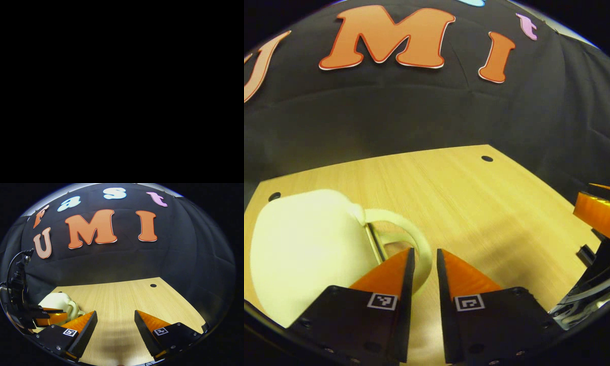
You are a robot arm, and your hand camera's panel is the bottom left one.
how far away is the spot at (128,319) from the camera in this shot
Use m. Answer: 0.340
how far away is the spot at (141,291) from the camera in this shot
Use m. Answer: 0.559
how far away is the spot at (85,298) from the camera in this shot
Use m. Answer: 0.519
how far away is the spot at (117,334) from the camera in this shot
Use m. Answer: 0.257
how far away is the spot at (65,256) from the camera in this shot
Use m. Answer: 0.506
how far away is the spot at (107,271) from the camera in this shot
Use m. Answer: 0.633
